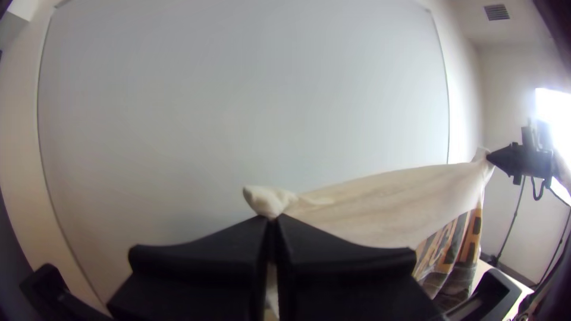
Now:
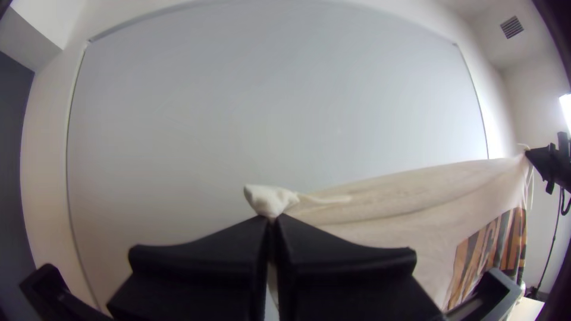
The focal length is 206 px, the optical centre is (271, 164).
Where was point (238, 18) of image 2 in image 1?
out of view
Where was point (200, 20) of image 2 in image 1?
out of view
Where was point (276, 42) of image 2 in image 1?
out of view
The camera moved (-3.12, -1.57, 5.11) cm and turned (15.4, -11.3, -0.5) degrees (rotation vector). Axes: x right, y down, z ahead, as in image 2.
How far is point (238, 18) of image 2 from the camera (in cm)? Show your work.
In image 1: out of view, so can't triangulate
Depth by eye ≈ 52.2 cm
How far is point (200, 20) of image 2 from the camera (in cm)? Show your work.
In image 1: out of view, so can't triangulate
Depth by eye ≈ 51.8 cm
